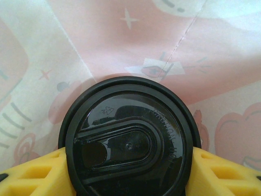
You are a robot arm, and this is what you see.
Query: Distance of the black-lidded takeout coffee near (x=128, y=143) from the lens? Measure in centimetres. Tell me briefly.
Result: The black-lidded takeout coffee near (x=128, y=143) has a depth from the camera of 8.6 cm.
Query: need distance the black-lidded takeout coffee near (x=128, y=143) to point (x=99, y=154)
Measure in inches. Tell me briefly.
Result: Point (x=99, y=154) lies at a distance from the black-lidded takeout coffee near (x=128, y=143) of about 0.6 in.
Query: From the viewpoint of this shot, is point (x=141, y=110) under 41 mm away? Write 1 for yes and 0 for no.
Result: 0
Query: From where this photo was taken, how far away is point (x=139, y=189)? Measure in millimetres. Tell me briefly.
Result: The camera is separated from point (x=139, y=189) by 81 mm.
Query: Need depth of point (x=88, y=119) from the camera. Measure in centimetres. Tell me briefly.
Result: Point (x=88, y=119) has a depth from the camera of 8.9 cm.
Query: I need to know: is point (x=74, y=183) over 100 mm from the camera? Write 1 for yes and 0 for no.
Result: 0
